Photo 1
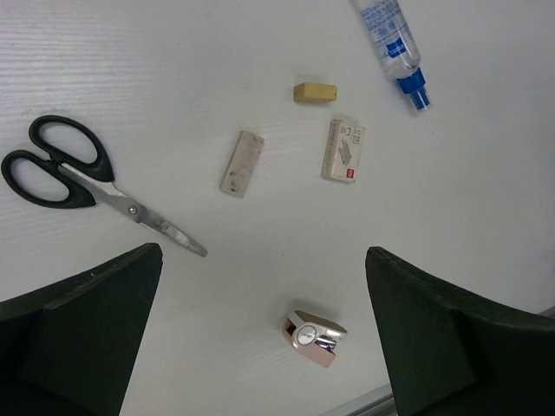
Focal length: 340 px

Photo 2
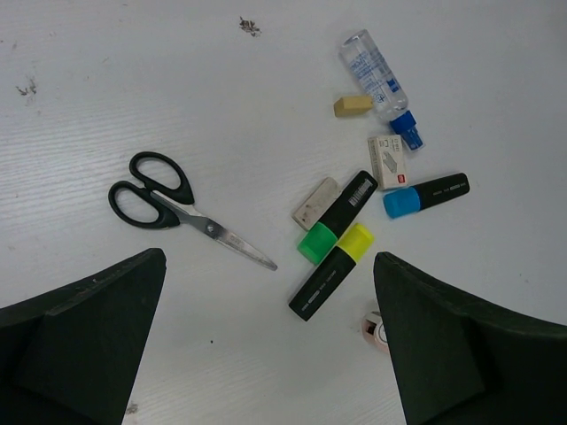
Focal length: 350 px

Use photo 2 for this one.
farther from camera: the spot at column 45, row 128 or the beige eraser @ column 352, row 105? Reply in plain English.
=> I'd go with the beige eraser @ column 352, row 105.
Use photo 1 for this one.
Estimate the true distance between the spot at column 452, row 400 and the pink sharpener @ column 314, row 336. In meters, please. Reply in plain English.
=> Somewhere around 0.252 metres.
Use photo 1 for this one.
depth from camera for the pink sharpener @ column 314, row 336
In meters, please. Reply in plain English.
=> 0.319 metres from the camera.
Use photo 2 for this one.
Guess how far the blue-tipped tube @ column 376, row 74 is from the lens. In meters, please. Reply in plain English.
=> Approximately 0.336 metres.
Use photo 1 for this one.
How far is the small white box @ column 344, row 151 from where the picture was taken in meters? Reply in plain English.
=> The depth is 0.312 metres.
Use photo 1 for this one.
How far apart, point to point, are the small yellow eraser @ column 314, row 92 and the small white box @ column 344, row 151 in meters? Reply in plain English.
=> I get 0.061 metres.
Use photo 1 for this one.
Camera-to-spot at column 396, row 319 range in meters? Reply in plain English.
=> It's about 0.111 metres away.
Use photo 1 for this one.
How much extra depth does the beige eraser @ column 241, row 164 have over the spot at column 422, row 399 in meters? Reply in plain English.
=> Something like 0.190 metres.
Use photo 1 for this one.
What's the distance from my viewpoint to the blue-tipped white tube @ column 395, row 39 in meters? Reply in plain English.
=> I'd estimate 0.301 metres.
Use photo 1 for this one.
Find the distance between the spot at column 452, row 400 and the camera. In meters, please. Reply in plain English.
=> I'd say 0.077 metres.
